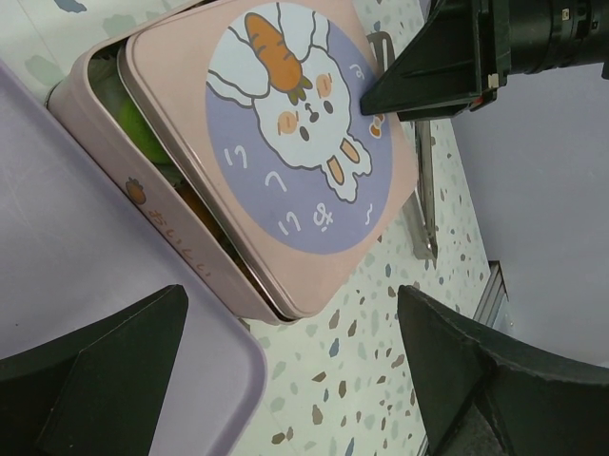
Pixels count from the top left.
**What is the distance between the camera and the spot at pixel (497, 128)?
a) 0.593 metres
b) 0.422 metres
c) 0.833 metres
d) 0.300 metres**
a

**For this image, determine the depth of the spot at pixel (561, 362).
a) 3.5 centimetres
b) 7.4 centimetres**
b

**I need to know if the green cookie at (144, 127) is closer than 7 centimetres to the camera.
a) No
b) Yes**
a

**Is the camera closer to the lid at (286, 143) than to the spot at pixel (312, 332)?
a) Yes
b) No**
a

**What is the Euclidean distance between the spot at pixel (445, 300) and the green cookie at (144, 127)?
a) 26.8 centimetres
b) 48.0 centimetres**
b

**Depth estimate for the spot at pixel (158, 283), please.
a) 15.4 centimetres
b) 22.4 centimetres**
b

